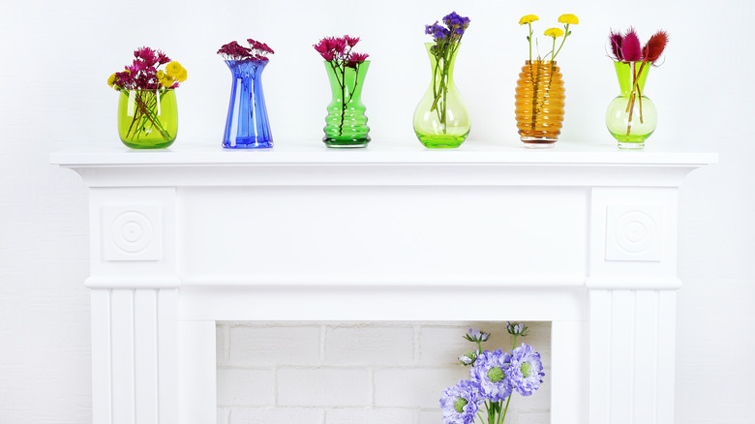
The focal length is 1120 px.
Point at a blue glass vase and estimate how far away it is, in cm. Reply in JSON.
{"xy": [247, 107], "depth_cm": 227.9}
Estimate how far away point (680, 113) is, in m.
2.481
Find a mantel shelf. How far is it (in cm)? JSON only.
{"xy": [371, 155], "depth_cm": 215.4}
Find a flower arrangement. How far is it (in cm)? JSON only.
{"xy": [444, 57], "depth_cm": 226.2}
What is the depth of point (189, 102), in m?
2.479
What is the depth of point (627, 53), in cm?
222.8
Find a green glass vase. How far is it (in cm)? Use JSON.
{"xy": [441, 104], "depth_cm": 226.0}
